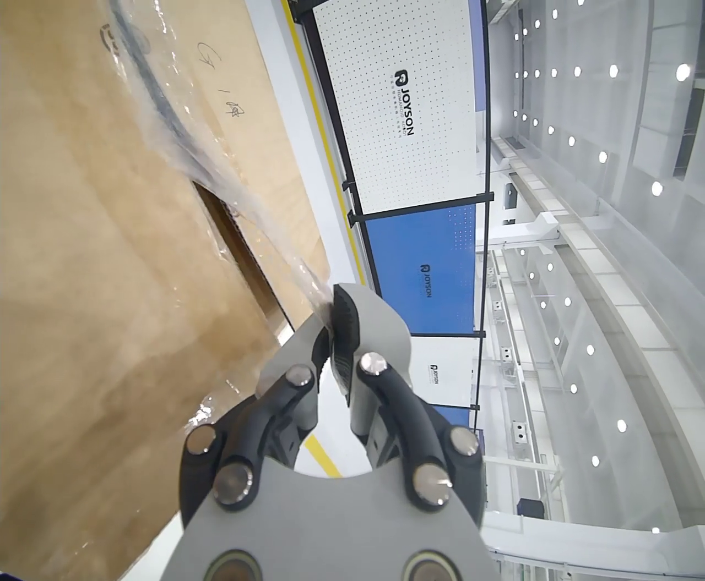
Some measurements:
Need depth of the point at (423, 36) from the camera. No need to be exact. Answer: About 158 cm
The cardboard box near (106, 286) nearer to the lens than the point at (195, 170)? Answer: Yes
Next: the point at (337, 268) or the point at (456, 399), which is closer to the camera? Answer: The point at (337, 268)
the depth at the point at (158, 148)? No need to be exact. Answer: About 10 cm
